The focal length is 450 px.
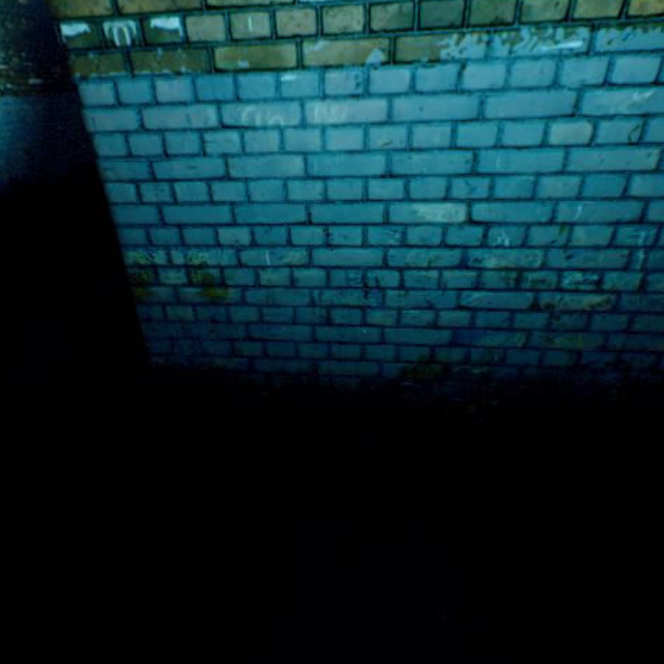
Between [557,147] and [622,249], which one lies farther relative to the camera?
[622,249]

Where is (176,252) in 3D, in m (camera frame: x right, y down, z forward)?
(-0.68, -0.35, 1.92)

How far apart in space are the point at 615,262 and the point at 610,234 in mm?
122

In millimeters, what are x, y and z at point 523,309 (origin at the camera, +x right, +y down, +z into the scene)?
(800, -99, 1912)

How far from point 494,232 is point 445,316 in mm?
402

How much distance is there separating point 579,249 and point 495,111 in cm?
63

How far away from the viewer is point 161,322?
2104 mm

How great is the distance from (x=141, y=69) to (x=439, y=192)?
3.88 feet

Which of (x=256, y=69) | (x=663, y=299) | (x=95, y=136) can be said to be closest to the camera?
(x=256, y=69)

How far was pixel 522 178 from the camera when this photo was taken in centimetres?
165

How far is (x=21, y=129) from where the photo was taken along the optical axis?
6922mm

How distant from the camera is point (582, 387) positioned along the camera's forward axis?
2.08 metres

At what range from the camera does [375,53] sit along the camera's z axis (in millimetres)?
1486

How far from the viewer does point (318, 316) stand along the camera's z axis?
201 centimetres

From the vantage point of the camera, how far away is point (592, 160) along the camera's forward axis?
5.26 ft

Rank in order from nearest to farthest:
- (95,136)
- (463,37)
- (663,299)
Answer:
1. (463,37)
2. (95,136)
3. (663,299)

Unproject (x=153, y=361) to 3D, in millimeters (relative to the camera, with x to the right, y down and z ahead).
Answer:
(-905, 143, 2224)

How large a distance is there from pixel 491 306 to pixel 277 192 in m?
1.01

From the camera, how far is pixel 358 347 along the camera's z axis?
2074 mm

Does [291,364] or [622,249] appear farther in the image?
[291,364]

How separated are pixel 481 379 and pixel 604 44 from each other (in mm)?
1329

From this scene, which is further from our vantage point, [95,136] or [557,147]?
[95,136]

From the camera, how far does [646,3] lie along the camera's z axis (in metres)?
1.36
